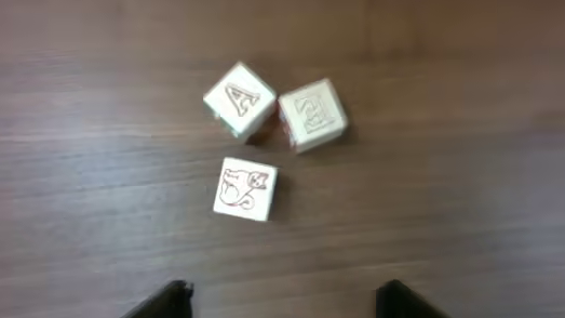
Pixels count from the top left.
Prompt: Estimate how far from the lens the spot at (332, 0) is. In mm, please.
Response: 236 mm

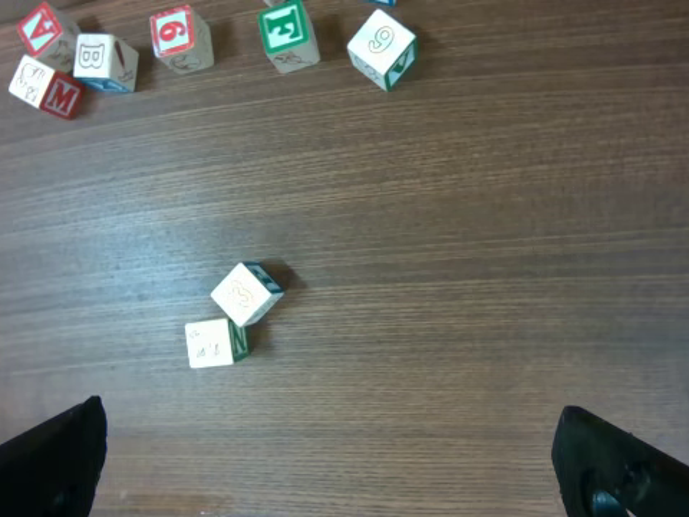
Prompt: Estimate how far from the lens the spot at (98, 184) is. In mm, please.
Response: 345 mm

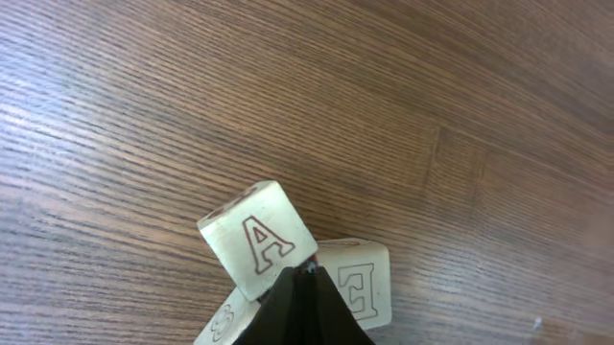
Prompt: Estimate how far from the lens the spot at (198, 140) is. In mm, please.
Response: 128 mm

